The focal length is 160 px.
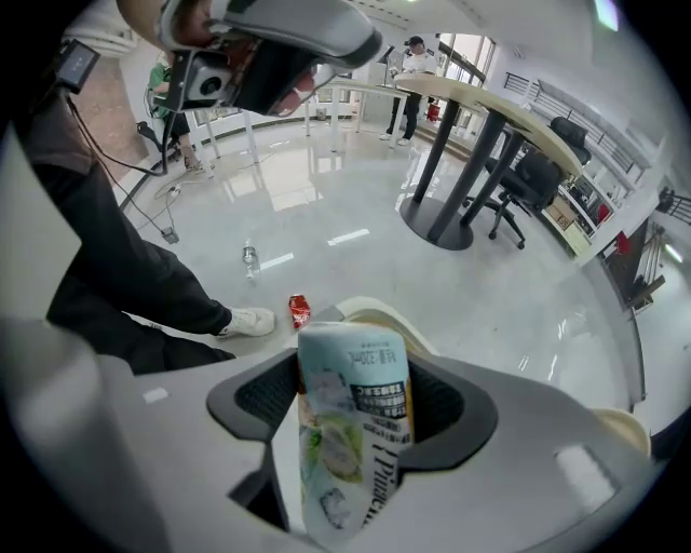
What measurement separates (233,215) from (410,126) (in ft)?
10.728

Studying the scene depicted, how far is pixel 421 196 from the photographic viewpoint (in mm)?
1082

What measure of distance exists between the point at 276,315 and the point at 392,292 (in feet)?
1.635

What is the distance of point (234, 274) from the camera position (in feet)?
2.235

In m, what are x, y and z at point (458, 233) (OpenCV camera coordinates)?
(0.734, -0.249, 0.962)

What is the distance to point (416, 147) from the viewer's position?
6.925ft

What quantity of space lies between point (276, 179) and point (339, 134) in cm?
171.2

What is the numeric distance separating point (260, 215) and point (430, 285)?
1.051 m

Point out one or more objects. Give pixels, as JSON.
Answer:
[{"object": "light blue drink can", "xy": [351, 427]}, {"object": "small clear bottle", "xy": [249, 258]}]

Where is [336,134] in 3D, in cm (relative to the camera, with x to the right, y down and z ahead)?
(-14.4, -149.7, 147.0)

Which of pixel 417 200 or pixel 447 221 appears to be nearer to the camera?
pixel 447 221

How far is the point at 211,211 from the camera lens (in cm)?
92.4

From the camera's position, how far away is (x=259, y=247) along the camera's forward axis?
77.8cm

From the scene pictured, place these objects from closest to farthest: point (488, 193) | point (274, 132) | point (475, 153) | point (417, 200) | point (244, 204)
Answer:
point (475, 153) → point (488, 193) → point (244, 204) → point (417, 200) → point (274, 132)

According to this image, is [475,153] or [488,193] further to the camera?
[488,193]

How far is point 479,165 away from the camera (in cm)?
50.5

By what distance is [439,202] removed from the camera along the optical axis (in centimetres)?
116.0

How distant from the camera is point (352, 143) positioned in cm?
184.4
